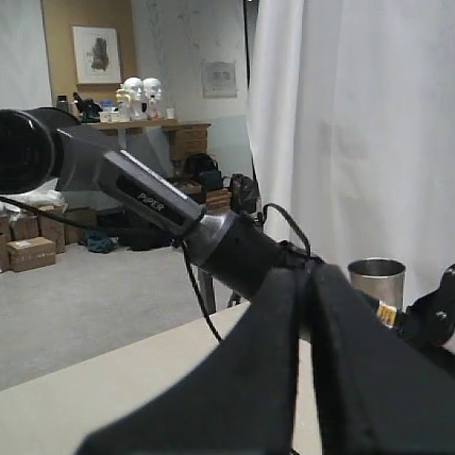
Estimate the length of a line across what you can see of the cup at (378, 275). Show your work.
Real size ≈ 8.8 cm
Edge pixels: (352, 262), (403, 288)
Size in the image = sqrt((403 - 352)^2 + (288 - 262)^2) = 57 px
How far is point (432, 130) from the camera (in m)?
0.807
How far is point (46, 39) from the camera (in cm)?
398.2
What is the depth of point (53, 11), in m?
3.996
